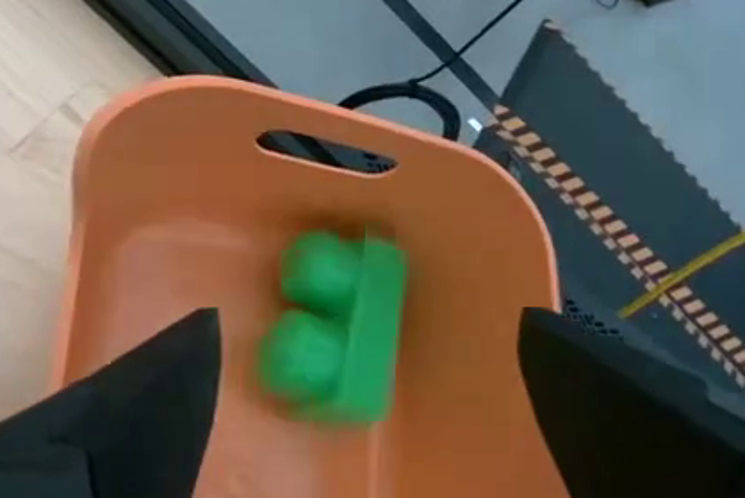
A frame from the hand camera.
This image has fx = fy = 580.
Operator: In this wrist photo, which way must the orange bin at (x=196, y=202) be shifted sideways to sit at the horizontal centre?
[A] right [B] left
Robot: [A]
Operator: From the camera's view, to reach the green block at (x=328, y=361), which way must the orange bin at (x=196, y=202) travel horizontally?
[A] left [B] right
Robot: [B]
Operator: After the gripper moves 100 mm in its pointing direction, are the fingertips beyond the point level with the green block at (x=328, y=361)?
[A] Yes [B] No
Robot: [A]
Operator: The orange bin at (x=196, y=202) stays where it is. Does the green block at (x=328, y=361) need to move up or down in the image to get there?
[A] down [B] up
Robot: [B]
